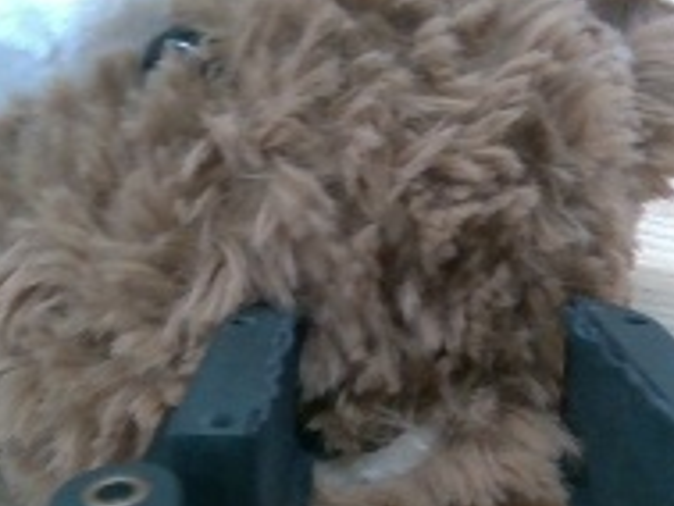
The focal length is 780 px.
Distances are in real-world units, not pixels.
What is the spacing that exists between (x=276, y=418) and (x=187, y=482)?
0.012 m

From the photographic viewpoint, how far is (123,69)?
3.97 inches

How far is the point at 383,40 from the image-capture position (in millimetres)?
96

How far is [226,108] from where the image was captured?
96mm

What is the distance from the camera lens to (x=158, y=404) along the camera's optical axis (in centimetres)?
9.3

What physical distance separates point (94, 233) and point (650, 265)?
14.9 cm

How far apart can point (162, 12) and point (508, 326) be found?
5.8cm

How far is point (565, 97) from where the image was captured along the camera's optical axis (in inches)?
3.70

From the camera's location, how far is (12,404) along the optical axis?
100mm

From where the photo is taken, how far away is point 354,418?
0.305 feet

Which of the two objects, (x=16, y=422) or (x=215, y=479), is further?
(x=16, y=422)

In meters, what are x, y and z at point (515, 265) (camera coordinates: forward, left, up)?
(0.095, -0.022, -0.002)

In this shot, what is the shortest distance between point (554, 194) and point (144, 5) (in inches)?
2.22

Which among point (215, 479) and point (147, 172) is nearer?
point (215, 479)

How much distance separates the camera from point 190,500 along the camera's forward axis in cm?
6.9

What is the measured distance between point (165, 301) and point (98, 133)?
0.078 feet

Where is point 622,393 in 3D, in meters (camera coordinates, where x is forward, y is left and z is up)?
(0.080, -0.030, -0.015)

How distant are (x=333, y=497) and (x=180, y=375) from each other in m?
0.024

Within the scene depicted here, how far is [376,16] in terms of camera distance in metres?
0.096

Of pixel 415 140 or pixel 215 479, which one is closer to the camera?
pixel 215 479

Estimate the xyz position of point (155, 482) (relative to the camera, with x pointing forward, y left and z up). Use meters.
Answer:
(0.066, 0.016, -0.020)
